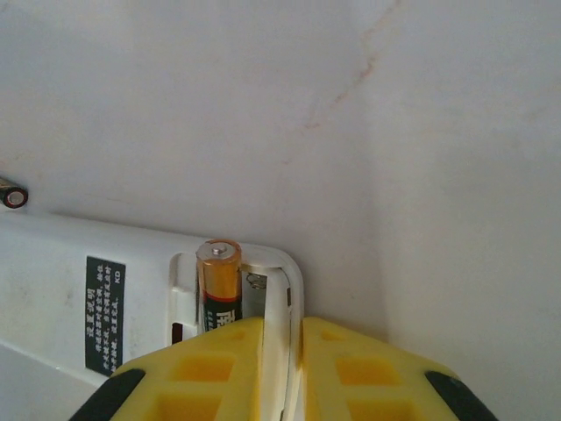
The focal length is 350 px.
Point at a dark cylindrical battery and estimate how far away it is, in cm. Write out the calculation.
Location: (219, 256)
Edge pixels: (218, 239), (221, 325)
Apparent size = sqrt((221 - 218)**2 + (325 - 239)**2) = 86 px
True size ~ 2.1 cm
Distance from the camera = focal length * true size / apparent size = 350 * 2.1 / 86 = 8.5 cm
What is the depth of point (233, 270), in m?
0.080
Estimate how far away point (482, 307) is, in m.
0.074
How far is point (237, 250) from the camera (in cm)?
8.2
